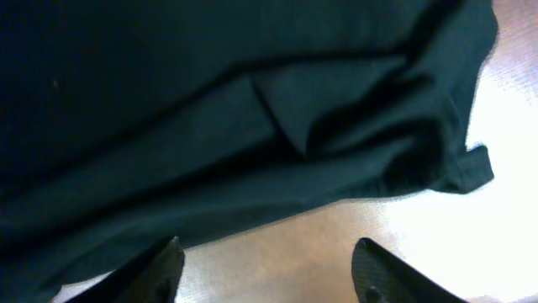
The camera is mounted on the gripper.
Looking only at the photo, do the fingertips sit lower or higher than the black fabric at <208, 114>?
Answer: The fingertips are lower in the photo.
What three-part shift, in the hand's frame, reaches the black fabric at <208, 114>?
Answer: 42mm left, 14mm up and 114mm forward to reach the black fabric at <208, 114>.
